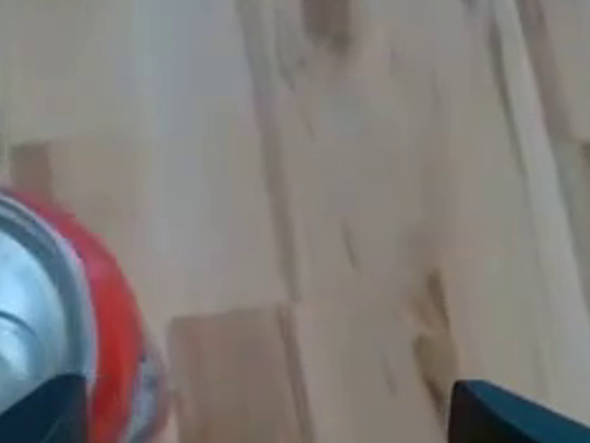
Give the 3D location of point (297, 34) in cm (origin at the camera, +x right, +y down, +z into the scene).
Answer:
(0.0, -6.4, 28.7)

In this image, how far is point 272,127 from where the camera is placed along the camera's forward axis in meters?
0.276

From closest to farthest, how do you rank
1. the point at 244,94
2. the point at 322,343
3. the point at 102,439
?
1. the point at 102,439
2. the point at 322,343
3. the point at 244,94

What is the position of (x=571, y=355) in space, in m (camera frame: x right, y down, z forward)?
(0.085, 0.042, 0.263)

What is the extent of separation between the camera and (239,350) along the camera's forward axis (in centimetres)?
25.3

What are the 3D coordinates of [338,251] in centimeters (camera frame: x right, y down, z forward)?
(1.3, 1.0, 26.6)

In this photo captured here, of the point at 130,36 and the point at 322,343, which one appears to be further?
the point at 130,36

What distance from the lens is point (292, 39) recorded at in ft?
0.941

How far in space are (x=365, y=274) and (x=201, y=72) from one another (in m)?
0.088

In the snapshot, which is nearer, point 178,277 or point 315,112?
point 178,277

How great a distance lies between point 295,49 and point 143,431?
13.7cm

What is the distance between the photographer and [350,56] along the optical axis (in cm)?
28.7

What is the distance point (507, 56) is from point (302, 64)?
0.070 m

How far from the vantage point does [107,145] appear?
26.8cm

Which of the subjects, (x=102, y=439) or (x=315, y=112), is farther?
(x=315, y=112)

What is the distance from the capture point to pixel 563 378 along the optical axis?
261 millimetres

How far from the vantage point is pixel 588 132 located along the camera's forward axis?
28.7cm

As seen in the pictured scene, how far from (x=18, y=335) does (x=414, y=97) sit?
188 mm

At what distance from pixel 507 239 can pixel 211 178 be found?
9.7 centimetres

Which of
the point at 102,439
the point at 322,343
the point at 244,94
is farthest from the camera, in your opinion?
the point at 244,94

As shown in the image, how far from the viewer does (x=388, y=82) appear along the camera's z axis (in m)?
0.285

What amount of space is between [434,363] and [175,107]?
118 millimetres

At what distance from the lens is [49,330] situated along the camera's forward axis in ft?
0.418
